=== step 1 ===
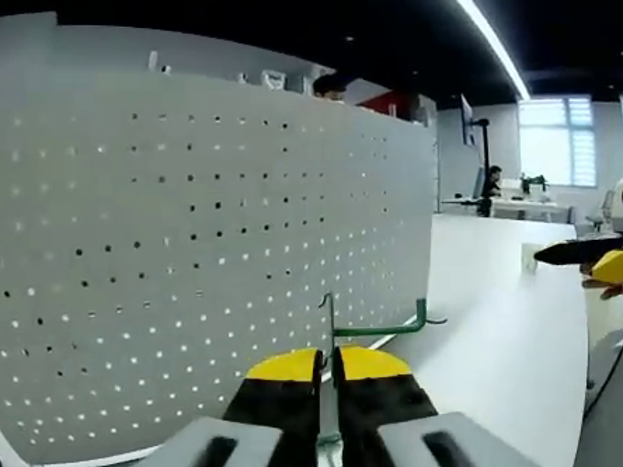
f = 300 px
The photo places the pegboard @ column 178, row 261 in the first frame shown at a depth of twenty-four centimetres.
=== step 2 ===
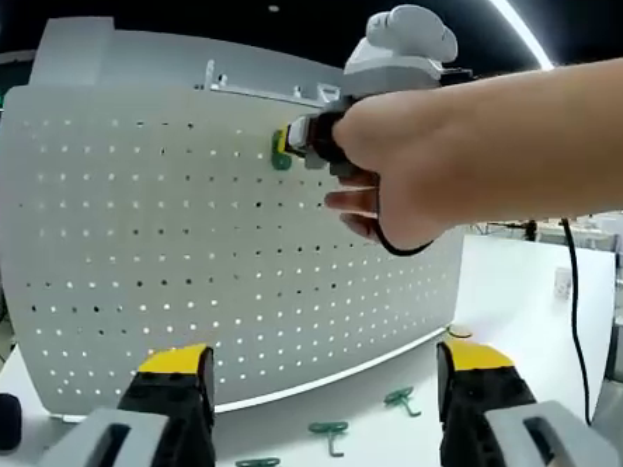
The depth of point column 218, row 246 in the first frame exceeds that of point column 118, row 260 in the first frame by six centimetres.
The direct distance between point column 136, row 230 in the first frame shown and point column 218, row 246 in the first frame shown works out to eight centimetres.
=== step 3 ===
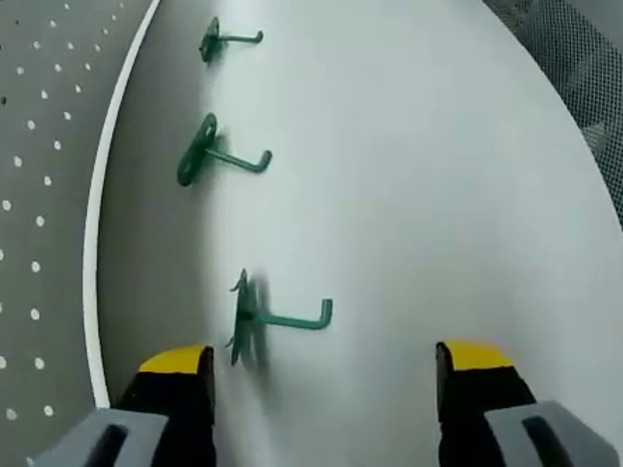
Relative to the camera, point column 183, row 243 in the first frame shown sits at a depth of twenty-four centimetres.
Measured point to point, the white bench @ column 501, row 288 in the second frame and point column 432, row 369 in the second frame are fifty-three centimetres apart.
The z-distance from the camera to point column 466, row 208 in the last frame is fourteen centimetres.
